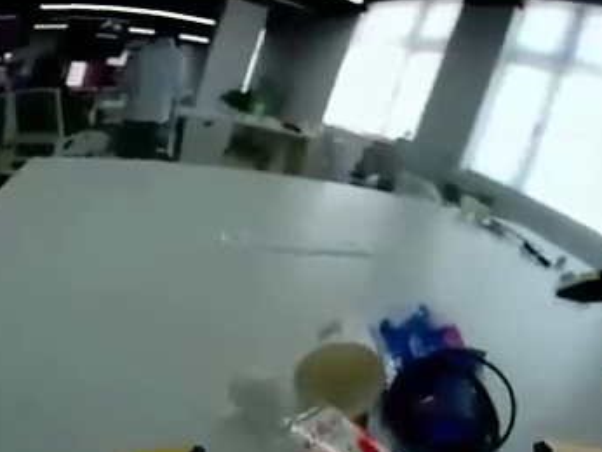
<question>Let me know the depth of the white table near (79,317). Report lengths in centimetres. No need to be exact. Reply in plain English.</question>
<answer>The white table near (79,317) sits 30 centimetres from the camera.</answer>
<question>Distance between the white tape roll near (338,374) and the white table near (79,317) please
Report lengths in centimetres. No need to be exact. Reply in plain English.</question>
<answer>The actual distance between the white tape roll near (338,374) and the white table near (79,317) is close to 25 centimetres.</answer>
<question>Say how far the blue packet near (414,331) is from the spot at pixel (517,162). Report lengths in centimetres. No need to be exact. Reply in plain English.</question>
<answer>A string stretched from the blue packet near (414,331) to the spot at pixel (517,162) would measure 266 centimetres.</answer>
<question>Would you say the white tape roll near (338,374) lies more than 60 centimetres from where the camera is? (Y/N)</question>
<answer>N</answer>
<question>Check whether the distance from the camera to the blue packet near (414,331) is below 50 centimetres. (Y/N)</question>
<answer>Y</answer>
